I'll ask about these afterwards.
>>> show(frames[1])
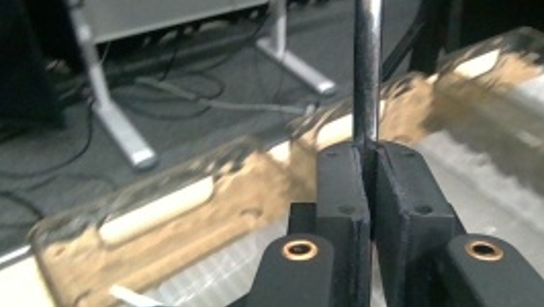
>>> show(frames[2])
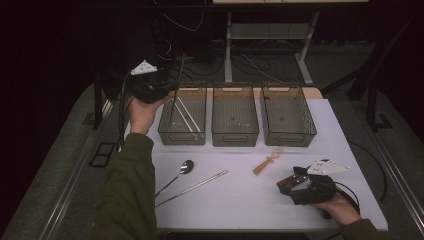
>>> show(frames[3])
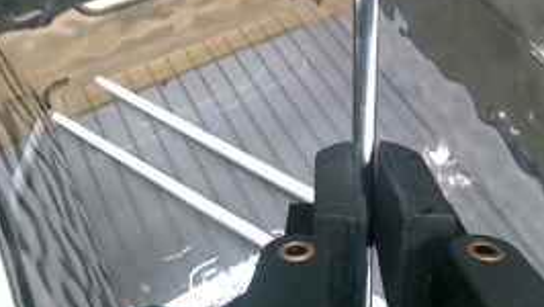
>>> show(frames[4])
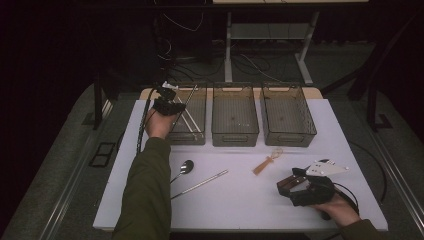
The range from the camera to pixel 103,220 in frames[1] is 0.30 meters.
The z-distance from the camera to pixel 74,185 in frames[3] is 0.20 meters.
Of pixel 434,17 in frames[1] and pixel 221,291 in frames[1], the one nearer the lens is pixel 221,291 in frames[1].
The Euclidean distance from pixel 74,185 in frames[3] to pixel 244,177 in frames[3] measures 0.07 meters.
